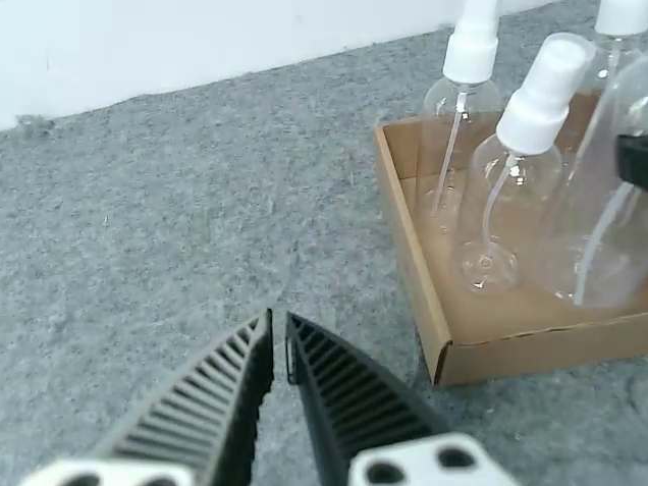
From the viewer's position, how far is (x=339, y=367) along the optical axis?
10.5 cm

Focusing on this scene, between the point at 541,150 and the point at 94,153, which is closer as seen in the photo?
the point at 541,150

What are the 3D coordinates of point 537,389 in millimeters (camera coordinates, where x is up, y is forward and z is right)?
(-77, 242, 112)

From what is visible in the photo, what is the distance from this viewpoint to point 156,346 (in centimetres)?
28.7

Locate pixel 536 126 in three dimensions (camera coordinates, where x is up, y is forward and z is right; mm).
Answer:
(47, 185, 85)

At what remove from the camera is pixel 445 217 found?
0.313 metres

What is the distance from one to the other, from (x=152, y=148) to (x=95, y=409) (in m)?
0.240

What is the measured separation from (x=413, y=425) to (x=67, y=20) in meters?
0.476

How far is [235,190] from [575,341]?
259 millimetres

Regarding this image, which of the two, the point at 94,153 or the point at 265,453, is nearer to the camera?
the point at 265,453

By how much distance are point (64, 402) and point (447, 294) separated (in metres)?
0.238

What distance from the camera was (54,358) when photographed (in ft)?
0.962

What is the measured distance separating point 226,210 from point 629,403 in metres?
0.283

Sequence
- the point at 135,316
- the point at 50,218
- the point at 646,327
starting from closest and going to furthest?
the point at 646,327
the point at 135,316
the point at 50,218

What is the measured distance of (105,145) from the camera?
17.04 inches

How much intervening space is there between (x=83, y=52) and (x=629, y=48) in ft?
1.452

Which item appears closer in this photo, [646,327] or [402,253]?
[646,327]

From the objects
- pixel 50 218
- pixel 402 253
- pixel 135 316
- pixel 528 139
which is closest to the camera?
pixel 528 139

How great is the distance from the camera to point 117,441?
0.261 feet

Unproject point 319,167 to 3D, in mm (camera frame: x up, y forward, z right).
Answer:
(61, 374, -4)

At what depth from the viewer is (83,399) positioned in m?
0.271

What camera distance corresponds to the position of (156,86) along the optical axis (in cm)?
47.5

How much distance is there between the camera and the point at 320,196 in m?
0.354
